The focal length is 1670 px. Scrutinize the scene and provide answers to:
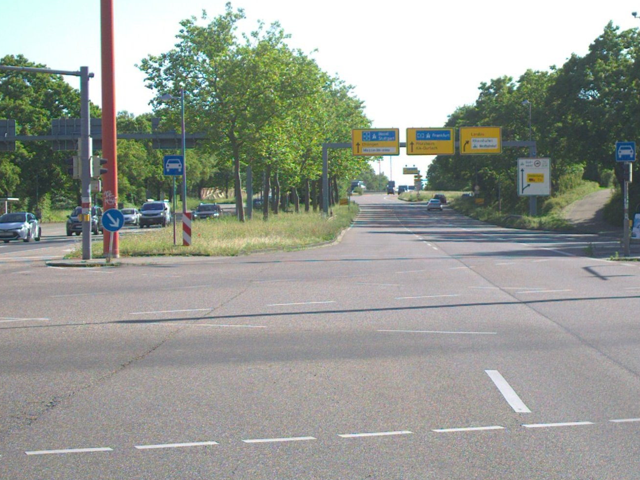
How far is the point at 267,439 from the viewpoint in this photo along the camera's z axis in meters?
11.2

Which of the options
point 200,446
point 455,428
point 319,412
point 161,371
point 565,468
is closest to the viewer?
point 565,468

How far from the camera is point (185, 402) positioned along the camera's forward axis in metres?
13.1

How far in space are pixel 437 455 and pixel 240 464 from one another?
4.17ft

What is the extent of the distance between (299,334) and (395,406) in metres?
6.88

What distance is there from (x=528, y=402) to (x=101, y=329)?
8462 millimetres

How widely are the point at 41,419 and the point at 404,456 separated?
9.99ft

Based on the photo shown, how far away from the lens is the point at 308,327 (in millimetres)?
20658

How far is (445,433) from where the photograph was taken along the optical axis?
38.0 ft

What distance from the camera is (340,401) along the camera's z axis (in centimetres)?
1324

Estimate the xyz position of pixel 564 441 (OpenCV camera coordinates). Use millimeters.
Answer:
(1644, 1347, 11214)

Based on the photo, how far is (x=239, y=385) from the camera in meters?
14.3

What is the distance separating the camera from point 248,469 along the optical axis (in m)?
9.87

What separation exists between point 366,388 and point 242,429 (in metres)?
2.60

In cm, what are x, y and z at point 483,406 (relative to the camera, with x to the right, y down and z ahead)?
(127, 129, 1296)

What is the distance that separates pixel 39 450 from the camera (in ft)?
35.5

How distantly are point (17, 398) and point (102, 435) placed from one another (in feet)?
7.48

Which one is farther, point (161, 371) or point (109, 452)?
point (161, 371)

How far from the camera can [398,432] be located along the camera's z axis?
38.2ft

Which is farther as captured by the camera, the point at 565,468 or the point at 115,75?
the point at 115,75

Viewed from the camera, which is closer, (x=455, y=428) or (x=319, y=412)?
(x=455, y=428)

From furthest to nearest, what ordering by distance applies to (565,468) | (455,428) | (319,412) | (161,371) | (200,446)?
(161,371), (319,412), (455,428), (200,446), (565,468)

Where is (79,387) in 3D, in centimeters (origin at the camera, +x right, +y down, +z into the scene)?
(-205, 125, 1431)
